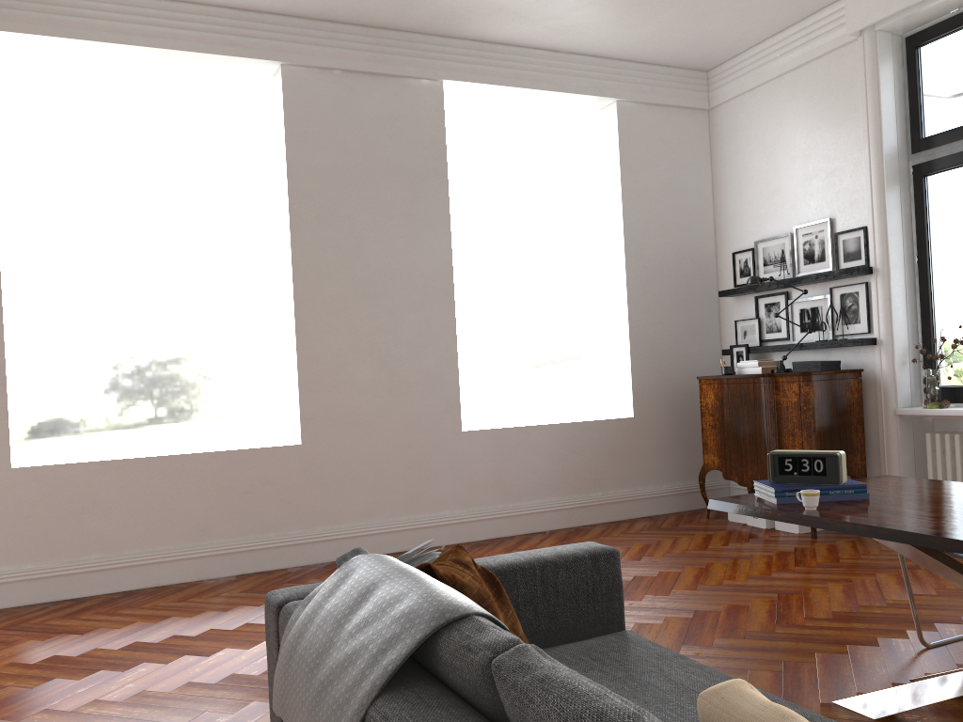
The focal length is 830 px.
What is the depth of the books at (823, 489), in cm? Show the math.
Edge pixels: (753, 487), (866, 486)
True span: about 43.9 cm
Span in pixels = sqrt((866 - 753)^2 + (487 - 486)^2) = 113 px
Distance from the camera = focal length * true span / span in pixels = 830 * 43.9 / 113 = 322.5 cm
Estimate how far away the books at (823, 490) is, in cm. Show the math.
Edge pixels: (754, 490), (866, 490)
True span: about 43.6 cm
Span in pixels = 866 - 754 = 112 px
Distance from the camera = focal length * true span / span in pixels = 830 * 43.6 / 112 = 323.1 cm
